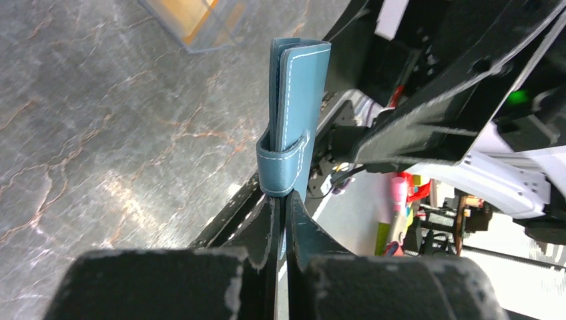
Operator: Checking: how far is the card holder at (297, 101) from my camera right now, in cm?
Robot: around 12.0 centimetres
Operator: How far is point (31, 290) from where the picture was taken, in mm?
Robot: around 189 millimetres
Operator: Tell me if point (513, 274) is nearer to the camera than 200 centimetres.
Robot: no
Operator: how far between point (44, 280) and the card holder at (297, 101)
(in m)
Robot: around 0.213 metres
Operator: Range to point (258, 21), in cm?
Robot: around 34.0 centimetres
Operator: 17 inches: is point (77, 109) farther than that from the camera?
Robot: no
